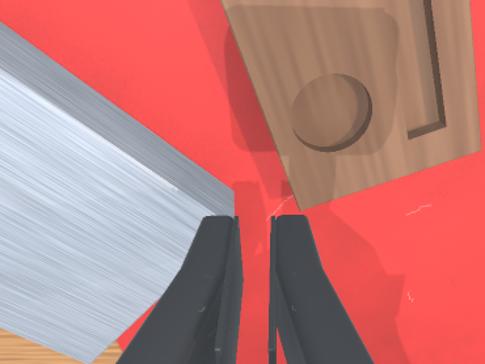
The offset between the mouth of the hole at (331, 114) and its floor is 0.4 cm.
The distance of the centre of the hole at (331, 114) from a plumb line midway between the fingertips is 3.4 cm.
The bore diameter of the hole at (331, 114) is 2.5 cm.
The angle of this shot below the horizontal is 60°.
